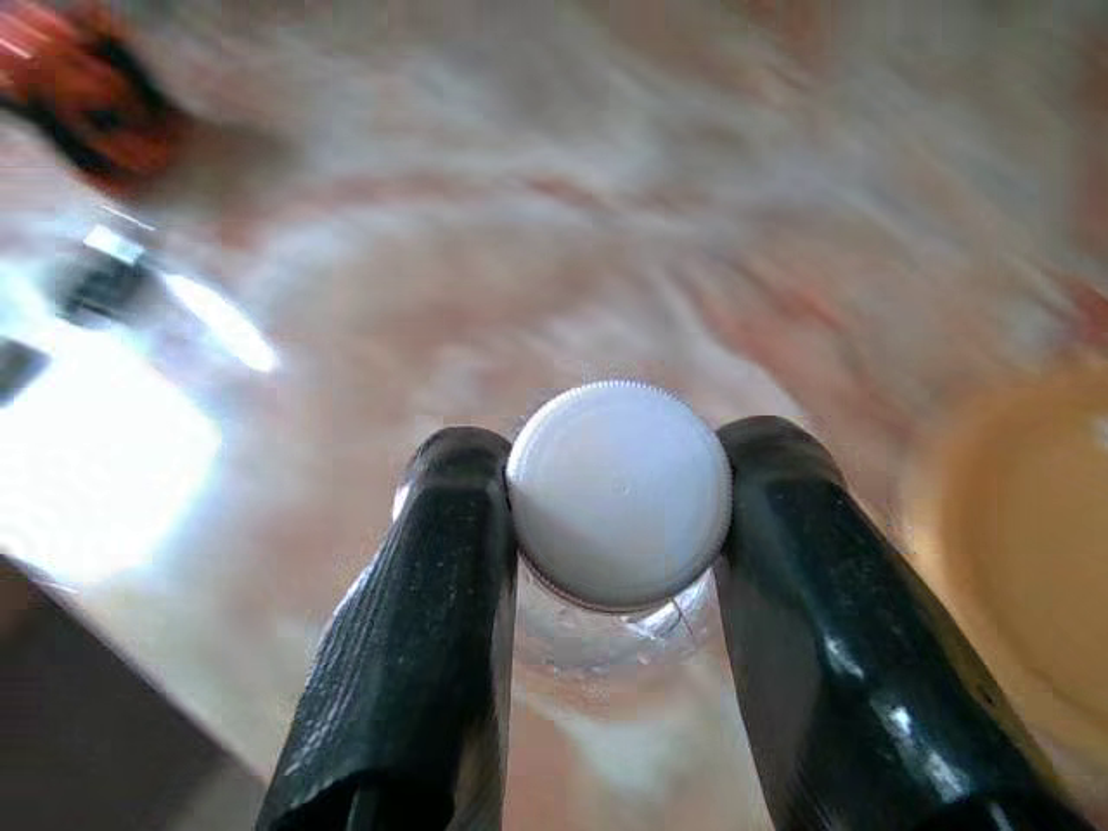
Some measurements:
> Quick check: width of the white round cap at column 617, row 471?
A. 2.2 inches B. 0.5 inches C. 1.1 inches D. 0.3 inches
C
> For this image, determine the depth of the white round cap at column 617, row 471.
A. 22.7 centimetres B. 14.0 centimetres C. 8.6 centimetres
C
